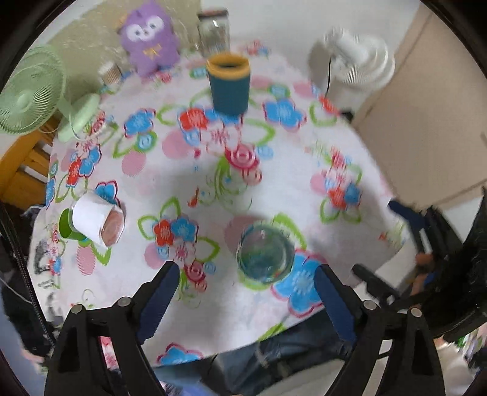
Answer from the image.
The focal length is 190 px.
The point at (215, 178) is 0.0 in above the work surface.
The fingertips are 4.8 in off the work surface.
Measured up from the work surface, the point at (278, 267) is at 2.8 in.
